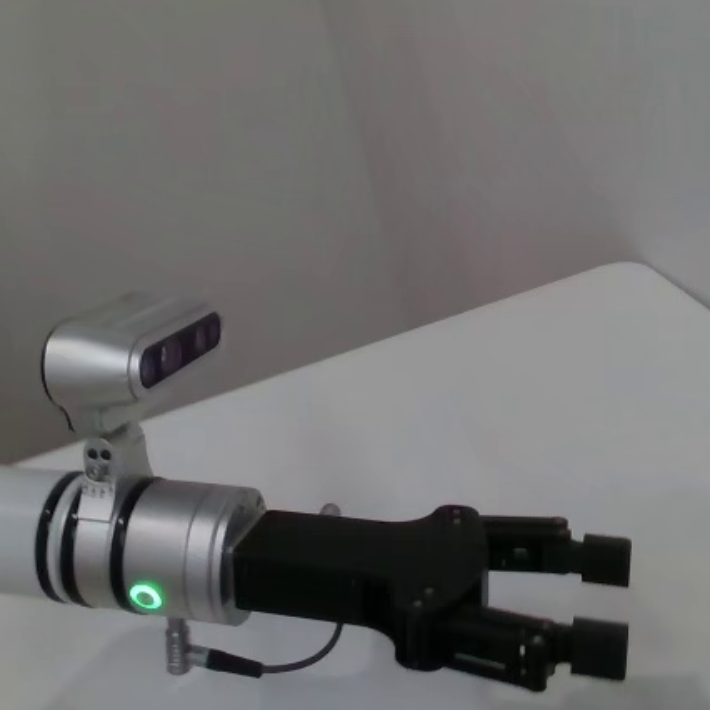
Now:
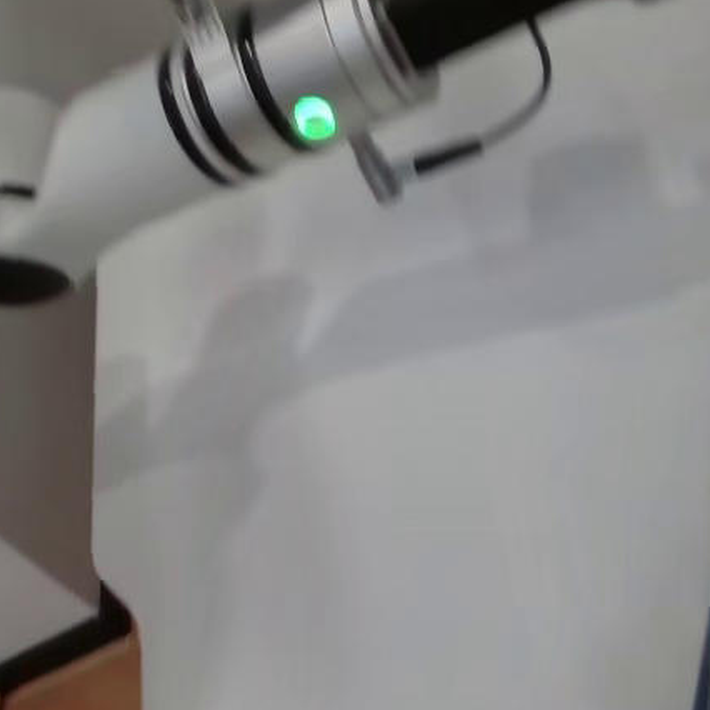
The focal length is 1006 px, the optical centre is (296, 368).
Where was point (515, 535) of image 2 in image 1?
out of view
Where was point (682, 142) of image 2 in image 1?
hidden
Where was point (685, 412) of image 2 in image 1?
out of view
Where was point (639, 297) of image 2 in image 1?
out of view
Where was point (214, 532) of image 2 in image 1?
out of view
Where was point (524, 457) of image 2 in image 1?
out of view
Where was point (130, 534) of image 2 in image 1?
out of view
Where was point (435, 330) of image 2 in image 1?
out of view
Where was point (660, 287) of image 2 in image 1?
out of view
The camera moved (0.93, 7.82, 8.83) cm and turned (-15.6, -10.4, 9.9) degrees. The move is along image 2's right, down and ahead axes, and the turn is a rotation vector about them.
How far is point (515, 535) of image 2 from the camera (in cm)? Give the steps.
Match in image 1: out of view, so can't triangulate
Estimated depth ≈ 33.7 cm
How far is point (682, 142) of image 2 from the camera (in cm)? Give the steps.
Match in image 1: hidden, so can't triangulate
Estimated depth ≈ 41.3 cm
